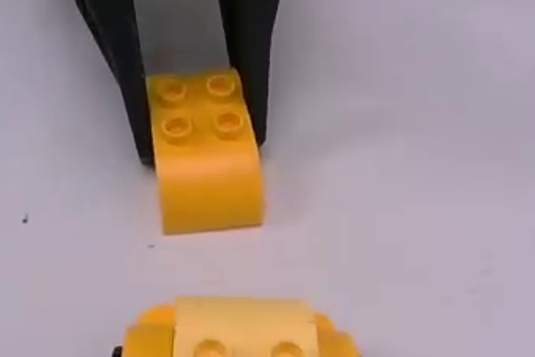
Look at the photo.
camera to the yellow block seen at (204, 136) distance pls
About 0.193 meters
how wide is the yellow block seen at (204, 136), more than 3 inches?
No
